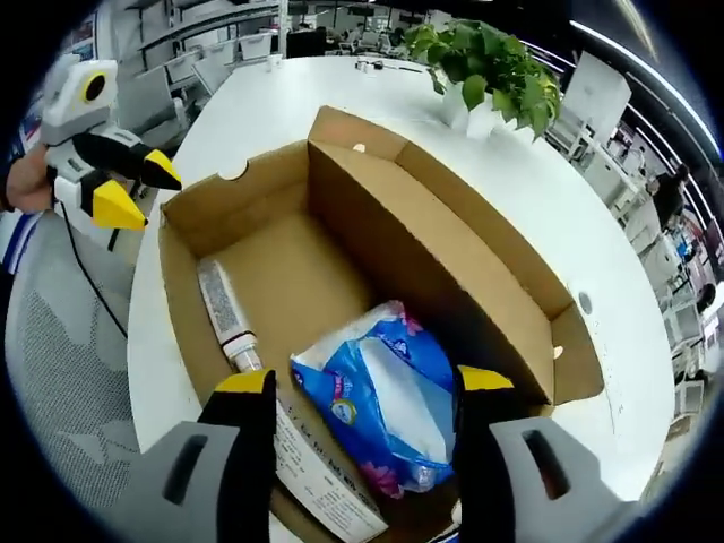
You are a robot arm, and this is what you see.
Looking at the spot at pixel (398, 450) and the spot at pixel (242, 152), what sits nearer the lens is the spot at pixel (398, 450).
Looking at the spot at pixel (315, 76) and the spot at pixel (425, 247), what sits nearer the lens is the spot at pixel (425, 247).
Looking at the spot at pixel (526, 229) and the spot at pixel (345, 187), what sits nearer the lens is the spot at pixel (345, 187).
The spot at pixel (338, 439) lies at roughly 13.5 cm from the camera.
